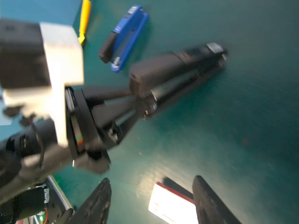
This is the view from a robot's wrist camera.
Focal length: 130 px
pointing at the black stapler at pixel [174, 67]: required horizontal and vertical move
right: 1.2 inches, up: 2.3 inches
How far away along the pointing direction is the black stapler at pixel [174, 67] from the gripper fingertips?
3.7 inches
